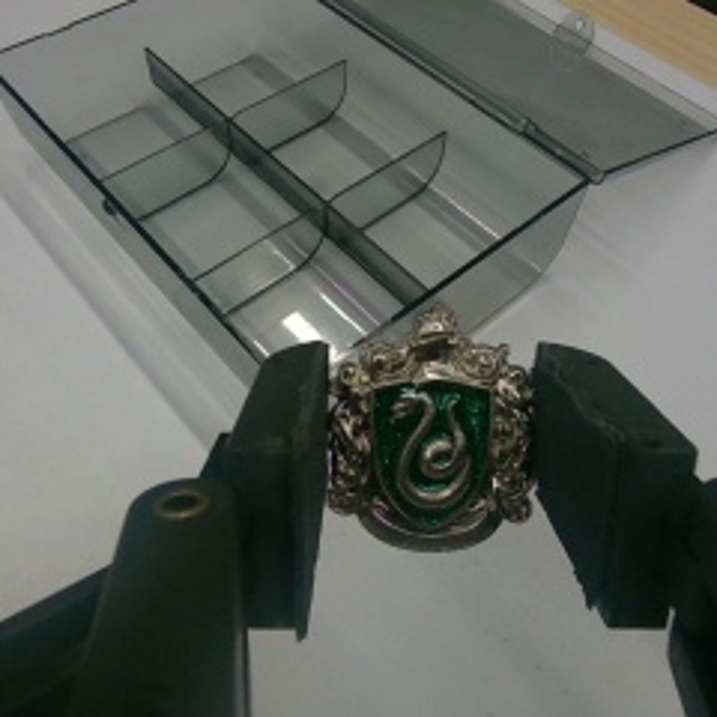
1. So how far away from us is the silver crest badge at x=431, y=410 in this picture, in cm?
8.5 centimeters
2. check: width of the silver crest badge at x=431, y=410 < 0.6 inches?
nope
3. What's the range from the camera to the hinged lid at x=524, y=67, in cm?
30.8 centimeters
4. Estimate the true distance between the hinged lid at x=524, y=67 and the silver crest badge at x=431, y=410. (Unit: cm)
27.3 centimeters
